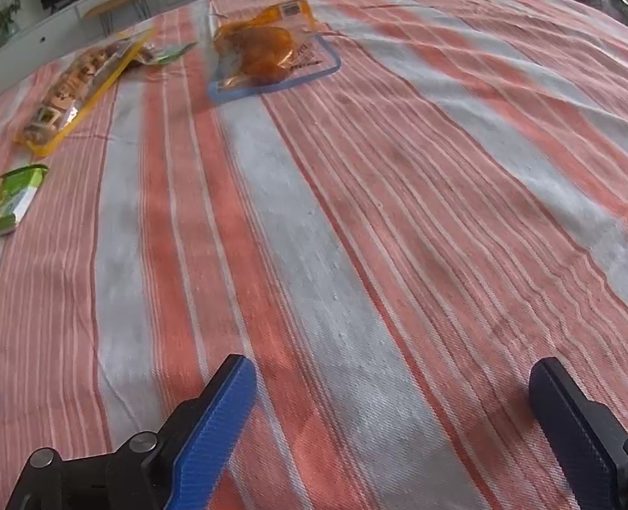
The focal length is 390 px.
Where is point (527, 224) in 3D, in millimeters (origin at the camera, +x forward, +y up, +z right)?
(141, 13, 84)

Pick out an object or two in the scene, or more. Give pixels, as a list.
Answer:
- small green biscuit pack (9,202)
- clear pouch (265,54)

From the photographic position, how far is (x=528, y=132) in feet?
0.577

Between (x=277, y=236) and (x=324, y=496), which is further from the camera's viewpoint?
(x=277, y=236)

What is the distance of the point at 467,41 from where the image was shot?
25.1 cm

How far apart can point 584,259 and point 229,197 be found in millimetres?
153

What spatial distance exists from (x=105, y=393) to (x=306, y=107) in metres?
0.177

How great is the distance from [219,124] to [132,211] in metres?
0.073

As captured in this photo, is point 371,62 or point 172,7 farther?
point 172,7

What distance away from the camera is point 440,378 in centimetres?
11.2

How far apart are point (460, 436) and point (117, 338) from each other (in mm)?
128

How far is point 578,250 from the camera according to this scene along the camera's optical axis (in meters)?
0.129

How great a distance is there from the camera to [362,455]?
0.336ft

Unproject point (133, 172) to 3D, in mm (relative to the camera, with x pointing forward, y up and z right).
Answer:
(206, 46, -105)

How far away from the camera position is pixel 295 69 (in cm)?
23.7

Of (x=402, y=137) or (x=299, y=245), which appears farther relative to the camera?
(x=402, y=137)

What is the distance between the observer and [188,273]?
0.154 metres

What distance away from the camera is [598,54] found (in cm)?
23.2
